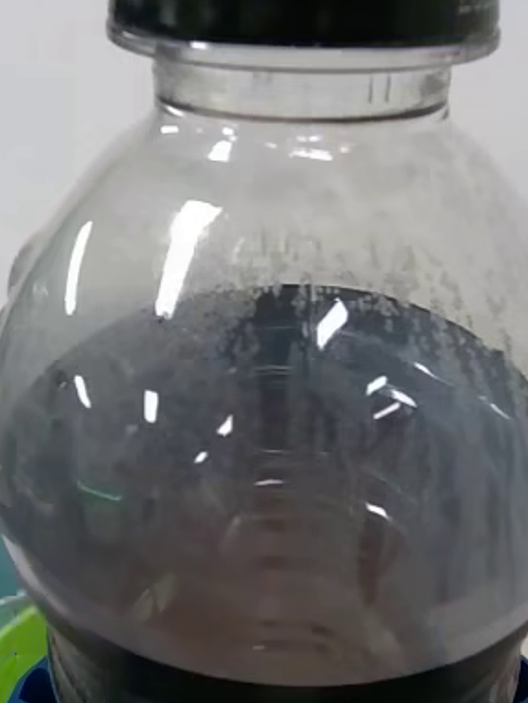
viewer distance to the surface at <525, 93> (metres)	0.331
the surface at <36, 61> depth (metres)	0.598
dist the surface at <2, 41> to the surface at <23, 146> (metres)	0.082
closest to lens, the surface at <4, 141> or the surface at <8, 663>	surface at <8, 663>
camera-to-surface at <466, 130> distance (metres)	0.354
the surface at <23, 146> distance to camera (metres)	0.651
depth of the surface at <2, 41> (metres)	0.625
